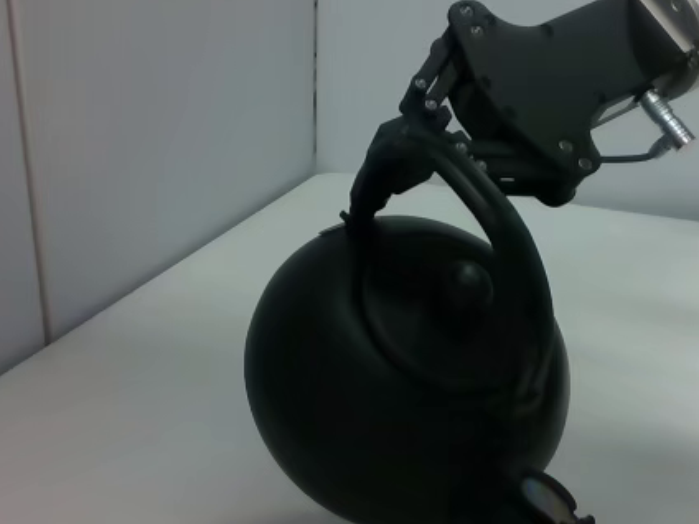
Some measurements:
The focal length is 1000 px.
The spot at (18, 99) or the teapot at (403, 407), farther from camera? The spot at (18, 99).
The spot at (22, 371) or the arched handle at (501, 241), farther from camera? The spot at (22, 371).
The spot at (182, 325) or the spot at (531, 320), farther from camera? The spot at (182, 325).
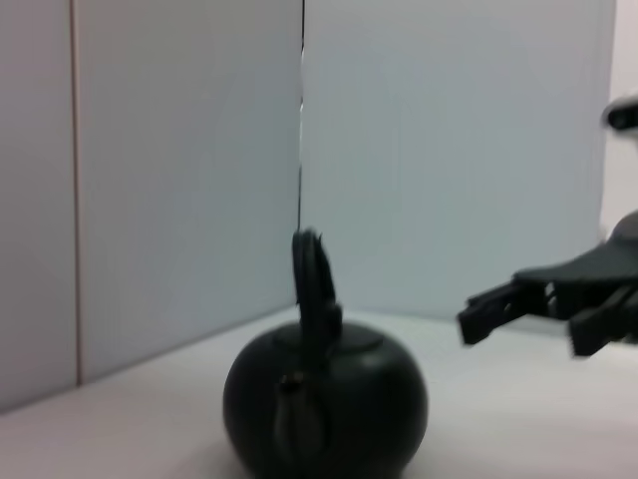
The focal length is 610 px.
The teapot at (324, 404) or the spot at (53, 434), farther from camera? The spot at (53, 434).
The spot at (298, 78) or the spot at (570, 26), farther from camera? The spot at (298, 78).
The spot at (476, 144) or the spot at (58, 193), farther from camera? The spot at (476, 144).
